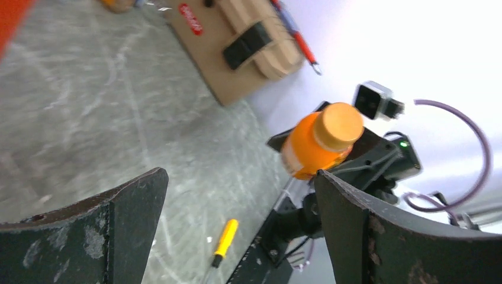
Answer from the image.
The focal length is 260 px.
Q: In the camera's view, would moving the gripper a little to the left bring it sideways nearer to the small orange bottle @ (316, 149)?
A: No.
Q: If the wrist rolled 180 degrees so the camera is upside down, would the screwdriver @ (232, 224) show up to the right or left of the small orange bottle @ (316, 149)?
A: Right.
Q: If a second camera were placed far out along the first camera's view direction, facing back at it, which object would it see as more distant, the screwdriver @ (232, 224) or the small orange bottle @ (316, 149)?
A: The small orange bottle.
